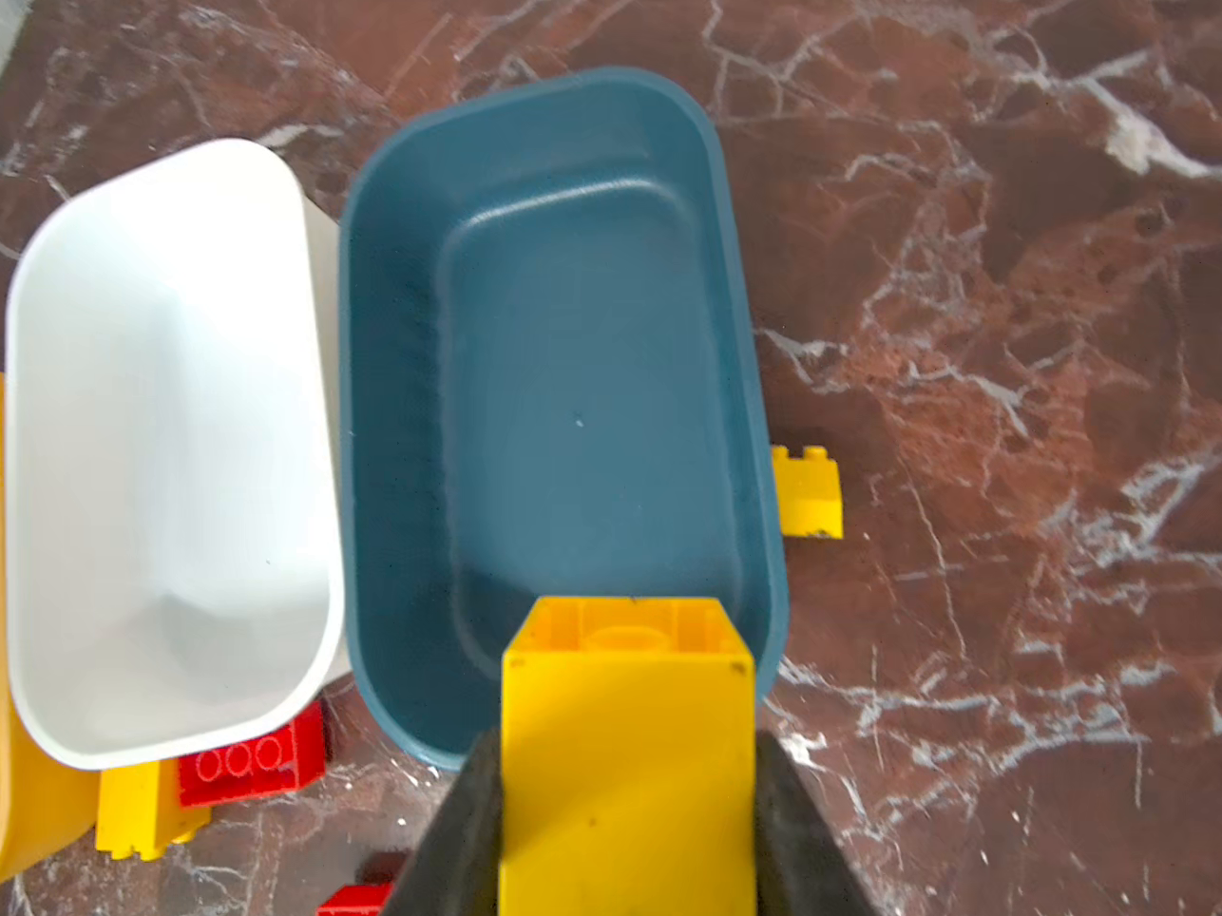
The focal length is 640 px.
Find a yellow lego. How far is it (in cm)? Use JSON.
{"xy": [810, 500], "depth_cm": 24.8}
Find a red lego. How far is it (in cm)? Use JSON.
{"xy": [272, 765], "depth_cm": 29.0}
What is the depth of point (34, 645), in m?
0.283
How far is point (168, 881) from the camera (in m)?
0.315
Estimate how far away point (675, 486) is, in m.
0.287
